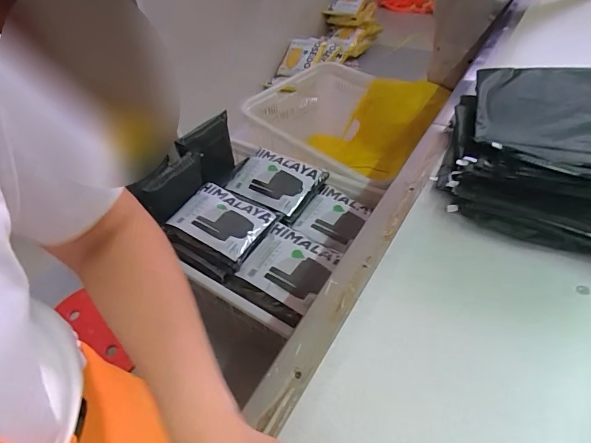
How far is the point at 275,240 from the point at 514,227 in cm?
64.8

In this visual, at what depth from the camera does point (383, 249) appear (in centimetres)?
58.4

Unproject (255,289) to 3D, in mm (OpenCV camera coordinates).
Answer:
(-107, 180, 1027)

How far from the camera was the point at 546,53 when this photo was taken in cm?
110.5

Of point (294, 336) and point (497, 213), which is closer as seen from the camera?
point (294, 336)

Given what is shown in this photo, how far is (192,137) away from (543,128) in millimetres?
1012

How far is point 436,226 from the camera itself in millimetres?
614

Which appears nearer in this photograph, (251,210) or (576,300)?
(576,300)

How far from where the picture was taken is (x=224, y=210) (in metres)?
1.196

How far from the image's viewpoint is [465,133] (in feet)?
2.441

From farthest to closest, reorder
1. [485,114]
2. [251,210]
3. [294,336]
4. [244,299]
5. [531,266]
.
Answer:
[251,210] → [244,299] → [485,114] → [531,266] → [294,336]

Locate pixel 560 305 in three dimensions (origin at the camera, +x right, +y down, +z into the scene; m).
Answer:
(0.340, 0.108, 0.534)

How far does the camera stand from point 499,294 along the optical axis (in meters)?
0.556

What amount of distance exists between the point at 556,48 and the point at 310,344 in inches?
43.65

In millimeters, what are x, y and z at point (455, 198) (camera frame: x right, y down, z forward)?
(239, -34, 611)

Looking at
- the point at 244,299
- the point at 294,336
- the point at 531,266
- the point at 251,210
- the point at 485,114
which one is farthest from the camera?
the point at 251,210

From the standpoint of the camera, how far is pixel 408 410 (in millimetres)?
556

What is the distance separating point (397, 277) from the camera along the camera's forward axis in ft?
1.851

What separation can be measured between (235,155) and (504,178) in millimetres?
1108

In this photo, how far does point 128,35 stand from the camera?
58.50 inches

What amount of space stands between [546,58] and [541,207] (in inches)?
30.07

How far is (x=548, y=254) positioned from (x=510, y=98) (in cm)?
35.2

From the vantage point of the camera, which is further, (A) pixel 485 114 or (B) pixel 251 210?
(B) pixel 251 210
